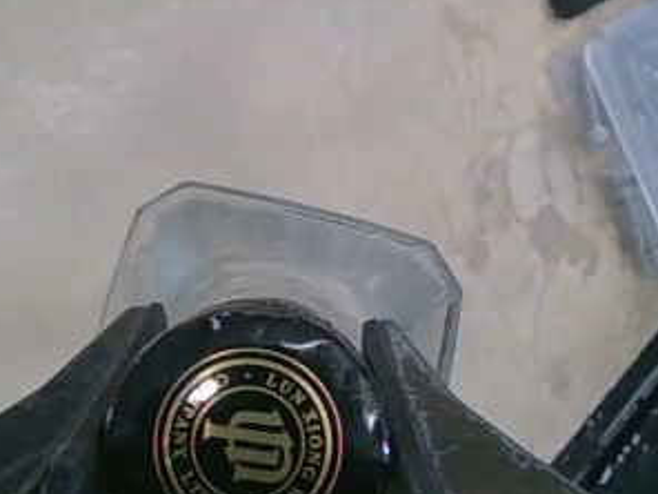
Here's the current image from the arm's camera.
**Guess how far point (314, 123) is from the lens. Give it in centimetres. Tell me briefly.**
The depth of point (314, 123) is 41.5 cm.

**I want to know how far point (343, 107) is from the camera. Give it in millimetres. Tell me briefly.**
Measured from the camera, point (343, 107) is 423 mm away.

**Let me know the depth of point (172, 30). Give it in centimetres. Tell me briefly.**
In camera coordinates, point (172, 30) has a depth of 38.5 cm.

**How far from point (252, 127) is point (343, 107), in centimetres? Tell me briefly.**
Point (343, 107) and point (252, 127) sit about 4.6 cm from each other.

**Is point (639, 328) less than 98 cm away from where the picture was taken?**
yes

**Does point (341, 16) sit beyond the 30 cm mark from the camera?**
yes

